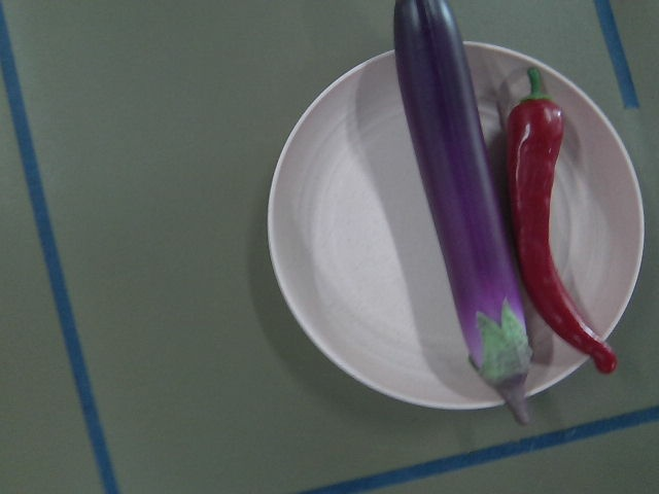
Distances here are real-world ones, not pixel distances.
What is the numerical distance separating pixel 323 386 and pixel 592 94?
0.266m

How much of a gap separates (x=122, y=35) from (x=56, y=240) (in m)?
0.144

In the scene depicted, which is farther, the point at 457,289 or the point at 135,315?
the point at 135,315

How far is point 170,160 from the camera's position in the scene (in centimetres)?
31.9

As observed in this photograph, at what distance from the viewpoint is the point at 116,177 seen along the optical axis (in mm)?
317

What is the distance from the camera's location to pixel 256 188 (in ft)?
1.044

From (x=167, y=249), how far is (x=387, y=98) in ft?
0.569

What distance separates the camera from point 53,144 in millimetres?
318

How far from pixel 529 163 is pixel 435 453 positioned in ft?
0.635

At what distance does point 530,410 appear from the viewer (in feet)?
1.023

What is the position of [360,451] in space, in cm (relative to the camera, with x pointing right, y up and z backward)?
(2.0, -13.1, -31.1)

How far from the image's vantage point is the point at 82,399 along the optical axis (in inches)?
12.21

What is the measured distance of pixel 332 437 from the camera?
1.020 ft

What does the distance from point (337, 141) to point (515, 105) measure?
117 mm

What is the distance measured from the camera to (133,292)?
314 millimetres

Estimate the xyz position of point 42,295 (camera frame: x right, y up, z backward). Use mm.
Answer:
(-188, -30, -314)

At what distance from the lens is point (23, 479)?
0.310m

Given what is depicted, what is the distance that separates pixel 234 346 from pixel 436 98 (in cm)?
19.6

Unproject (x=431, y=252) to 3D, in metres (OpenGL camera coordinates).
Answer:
(0.067, -0.002, -0.313)

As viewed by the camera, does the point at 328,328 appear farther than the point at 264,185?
No

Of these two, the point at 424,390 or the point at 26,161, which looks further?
the point at 26,161
